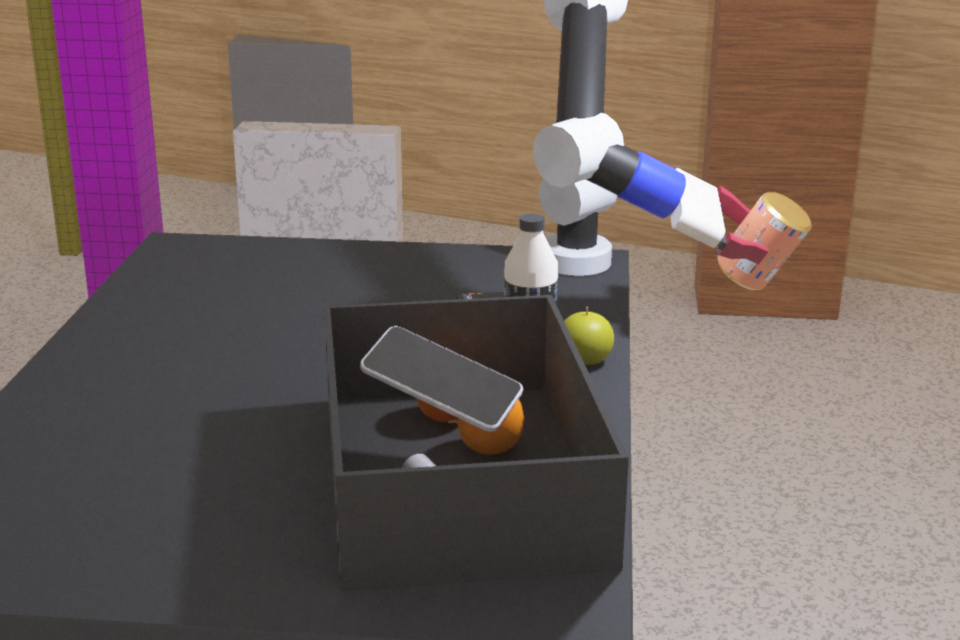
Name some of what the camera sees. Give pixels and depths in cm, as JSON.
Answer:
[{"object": "phone", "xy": [442, 378], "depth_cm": 138.9}]

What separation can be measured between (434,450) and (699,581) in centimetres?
133.4

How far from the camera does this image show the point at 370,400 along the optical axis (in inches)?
60.80

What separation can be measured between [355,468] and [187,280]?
0.604 metres

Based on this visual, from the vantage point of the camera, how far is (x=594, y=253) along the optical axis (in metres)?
1.898

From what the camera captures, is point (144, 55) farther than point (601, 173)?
Yes

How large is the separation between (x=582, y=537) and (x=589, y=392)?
16.1 cm

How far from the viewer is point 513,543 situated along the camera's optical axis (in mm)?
1208

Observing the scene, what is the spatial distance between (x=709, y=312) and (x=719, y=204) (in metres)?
2.160

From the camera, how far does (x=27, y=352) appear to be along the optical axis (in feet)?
11.763

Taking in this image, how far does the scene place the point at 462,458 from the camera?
1421mm

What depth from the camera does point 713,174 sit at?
12.020 feet

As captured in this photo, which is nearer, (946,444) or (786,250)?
(786,250)

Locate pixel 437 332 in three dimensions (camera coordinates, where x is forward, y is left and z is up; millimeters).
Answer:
(1525, 49, -14)

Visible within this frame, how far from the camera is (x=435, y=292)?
72.93 inches

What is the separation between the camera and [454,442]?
1453 mm

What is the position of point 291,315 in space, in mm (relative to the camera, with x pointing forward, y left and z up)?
(1777, 251, 6)

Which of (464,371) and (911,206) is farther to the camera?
(911,206)
